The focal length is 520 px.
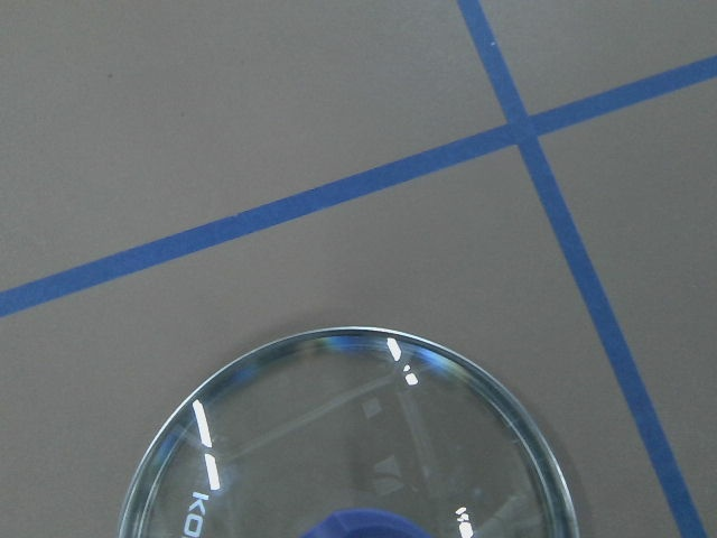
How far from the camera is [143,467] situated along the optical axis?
204mm

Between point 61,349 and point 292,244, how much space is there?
10.3cm

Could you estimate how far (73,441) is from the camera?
0.205 meters

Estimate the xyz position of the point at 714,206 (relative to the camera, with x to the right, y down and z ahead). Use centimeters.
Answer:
(16.1, -2.9, 23.4)

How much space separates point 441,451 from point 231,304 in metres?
0.105

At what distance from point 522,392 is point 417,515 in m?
0.065

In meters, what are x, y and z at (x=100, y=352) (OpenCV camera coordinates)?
(-0.105, 0.033, 0.211)

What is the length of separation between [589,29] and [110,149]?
0.739ft

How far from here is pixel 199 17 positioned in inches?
9.23

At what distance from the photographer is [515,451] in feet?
0.691

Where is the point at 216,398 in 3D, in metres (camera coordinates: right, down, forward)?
(-0.057, 0.051, 0.209)

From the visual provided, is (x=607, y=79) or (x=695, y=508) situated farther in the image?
(x=607, y=79)

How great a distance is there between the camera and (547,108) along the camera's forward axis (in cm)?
23.7

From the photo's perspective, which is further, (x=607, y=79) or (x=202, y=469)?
(x=607, y=79)

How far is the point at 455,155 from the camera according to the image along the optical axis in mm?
231

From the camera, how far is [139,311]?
214 millimetres

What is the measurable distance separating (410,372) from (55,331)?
0.478 feet

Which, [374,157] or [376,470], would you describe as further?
[374,157]

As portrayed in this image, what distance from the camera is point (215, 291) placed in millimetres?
217

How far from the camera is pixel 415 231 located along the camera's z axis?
0.225 meters

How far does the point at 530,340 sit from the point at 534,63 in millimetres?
127
